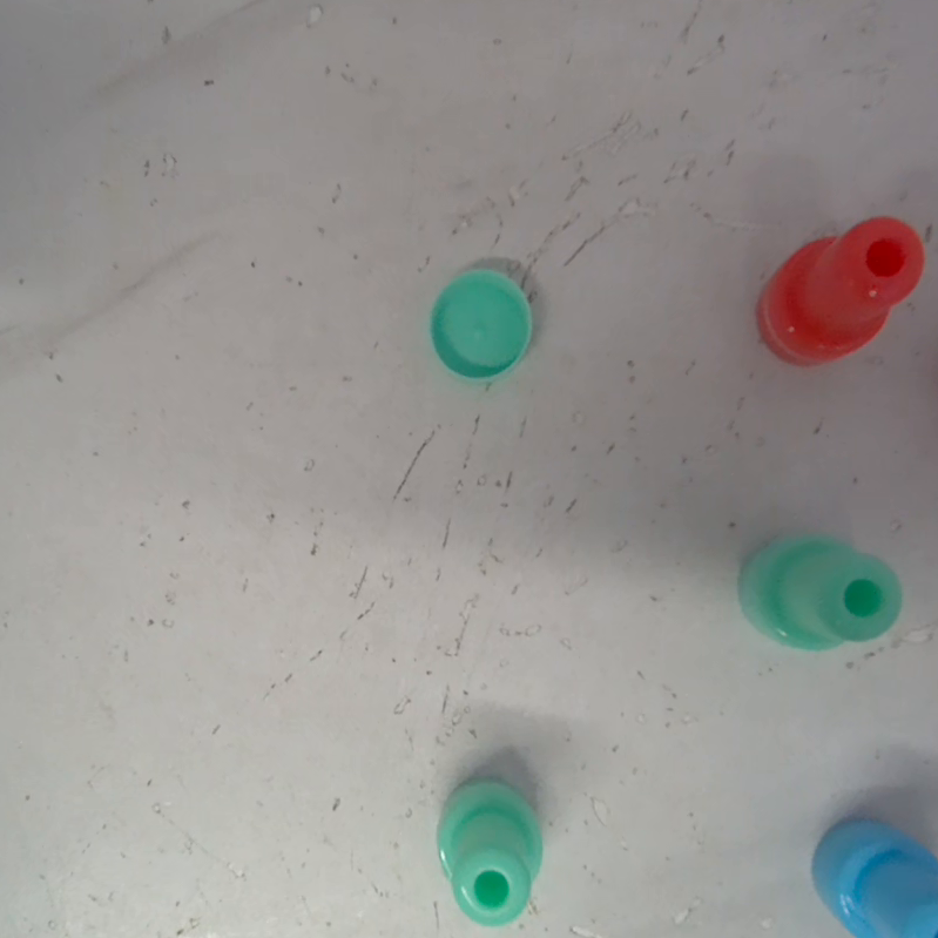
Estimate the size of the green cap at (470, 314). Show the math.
Physical size ≈ 2.6 cm
Edges: (444, 288), (517, 361)
Apparent size = √((517 − 444)² + (361 − 288)²) = 103 px
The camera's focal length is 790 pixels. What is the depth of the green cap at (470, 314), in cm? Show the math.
Distance from the camera = focal length × physical size / apparent size = 790 × 2.6 / 103 = 19.9 cm
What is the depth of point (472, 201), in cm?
21.1
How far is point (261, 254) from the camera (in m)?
0.217
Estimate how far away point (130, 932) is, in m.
0.225
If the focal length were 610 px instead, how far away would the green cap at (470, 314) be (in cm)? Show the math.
Distance from the camera = focal length × physical size / apparent size = 610 × 2.6 / 103 = 15.4 cm
